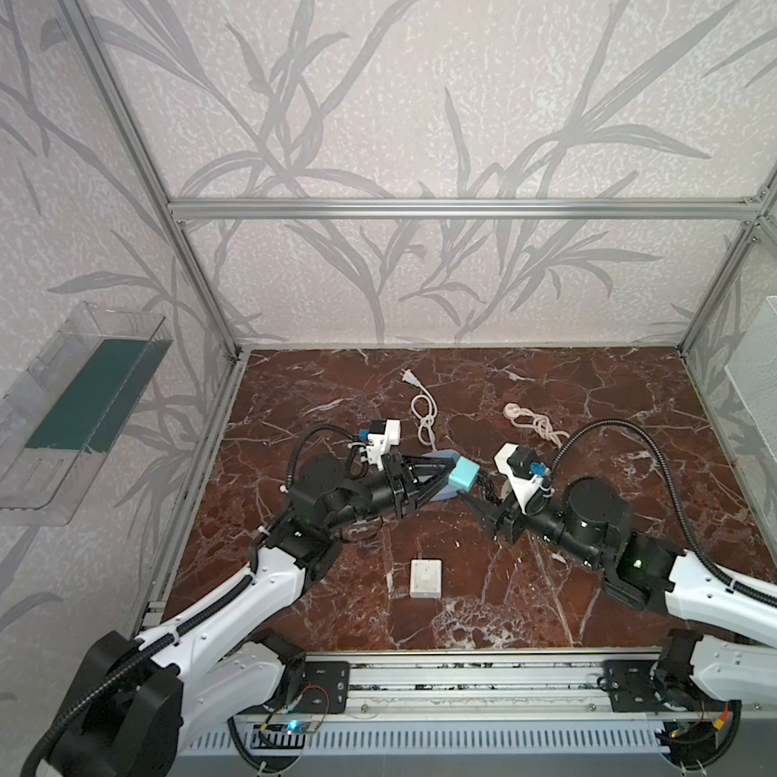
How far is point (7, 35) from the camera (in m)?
0.634
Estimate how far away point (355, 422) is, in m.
1.094
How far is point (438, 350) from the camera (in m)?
1.249
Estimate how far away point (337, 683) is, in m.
0.749
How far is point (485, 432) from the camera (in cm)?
107.8
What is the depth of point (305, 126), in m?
0.868
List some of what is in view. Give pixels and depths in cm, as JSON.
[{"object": "white charger adapter", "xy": [426, 582], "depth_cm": 83.5}, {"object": "aluminium front rail", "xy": [596, 682], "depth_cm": 73.7}]
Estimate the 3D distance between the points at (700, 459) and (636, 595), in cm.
59.4
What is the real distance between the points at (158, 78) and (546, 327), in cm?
94.6
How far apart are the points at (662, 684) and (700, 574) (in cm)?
24.7
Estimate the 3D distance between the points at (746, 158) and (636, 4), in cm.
36.8
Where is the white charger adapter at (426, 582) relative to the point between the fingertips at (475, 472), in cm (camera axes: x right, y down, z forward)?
-7.7, 21.3, 12.1
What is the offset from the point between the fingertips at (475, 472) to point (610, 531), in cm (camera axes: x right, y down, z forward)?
14.3, 3.8, -16.7
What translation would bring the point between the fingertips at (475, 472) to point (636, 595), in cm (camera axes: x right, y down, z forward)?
17.4, 11.3, -16.2
